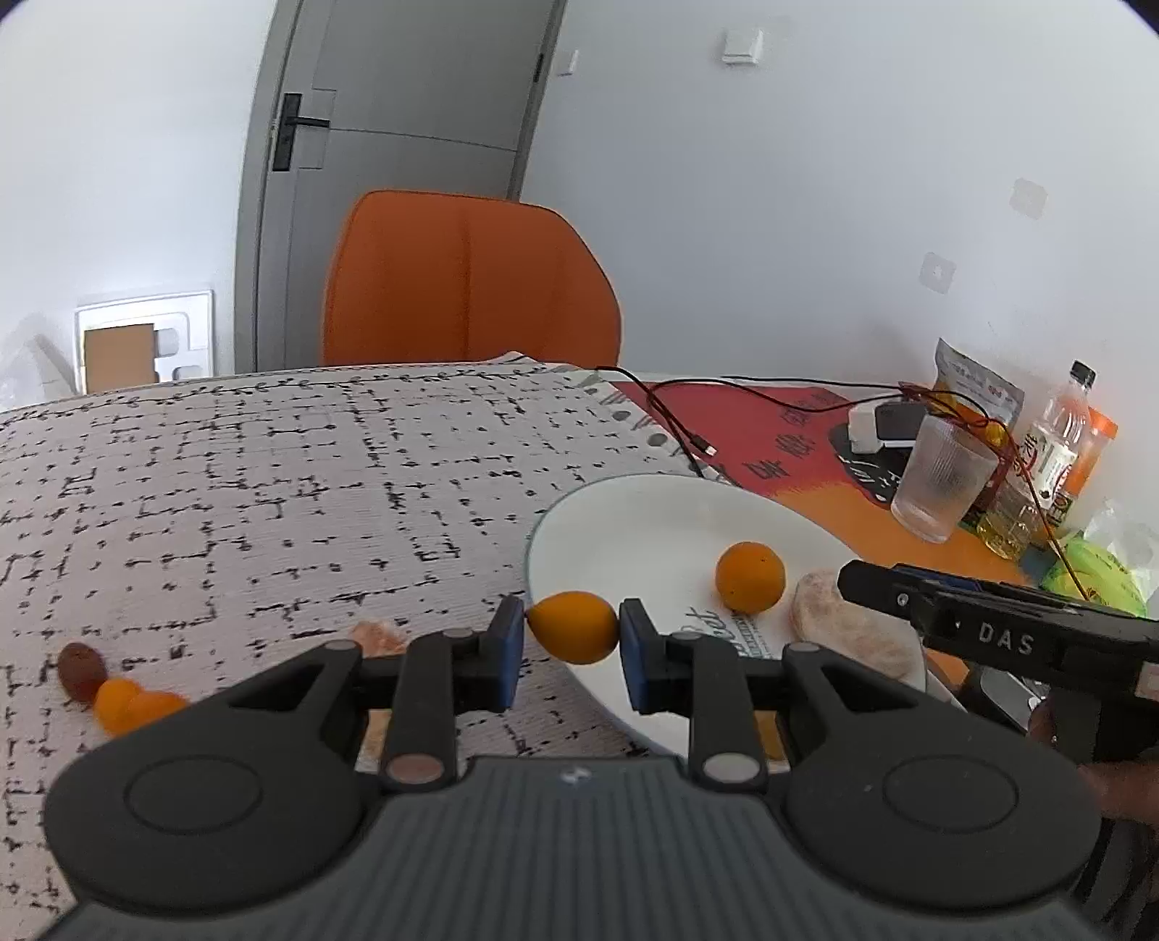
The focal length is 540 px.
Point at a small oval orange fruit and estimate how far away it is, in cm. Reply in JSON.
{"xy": [571, 626], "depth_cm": 13.9}
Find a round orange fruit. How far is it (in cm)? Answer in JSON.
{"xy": [750, 577], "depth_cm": 26.3}
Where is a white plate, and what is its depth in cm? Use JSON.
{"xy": [638, 522], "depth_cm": 29.8}
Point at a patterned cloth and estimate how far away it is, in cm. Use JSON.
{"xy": [253, 471], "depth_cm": 28.8}
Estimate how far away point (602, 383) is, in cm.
52.1
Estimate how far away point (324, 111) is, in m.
1.116
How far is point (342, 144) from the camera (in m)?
1.204
